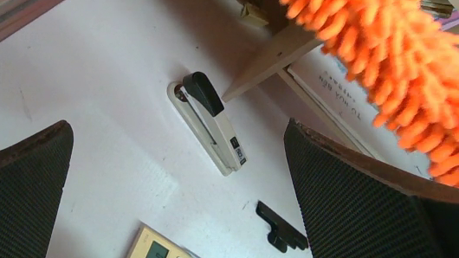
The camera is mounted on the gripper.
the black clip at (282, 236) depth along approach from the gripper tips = 5.9 centimetres
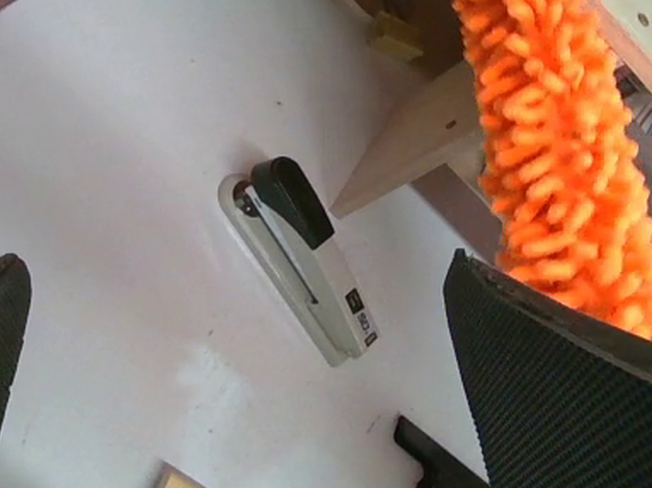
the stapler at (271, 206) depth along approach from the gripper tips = 19.3 centimetres
